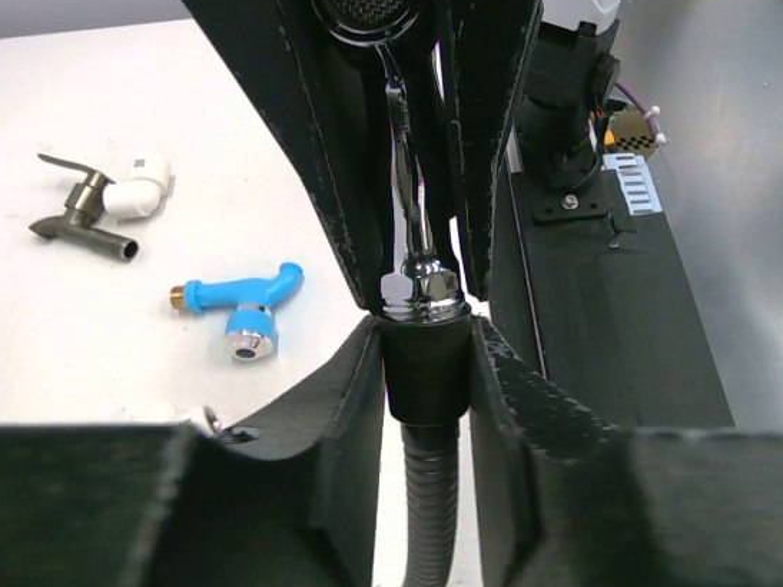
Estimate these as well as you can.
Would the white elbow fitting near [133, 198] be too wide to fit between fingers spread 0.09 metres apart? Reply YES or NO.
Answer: NO
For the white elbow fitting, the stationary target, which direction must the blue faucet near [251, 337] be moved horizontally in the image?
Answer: left
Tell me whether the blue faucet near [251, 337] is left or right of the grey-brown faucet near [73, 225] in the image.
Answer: right
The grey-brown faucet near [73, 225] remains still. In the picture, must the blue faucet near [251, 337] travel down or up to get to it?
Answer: up
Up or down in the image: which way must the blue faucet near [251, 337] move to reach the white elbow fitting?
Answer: up
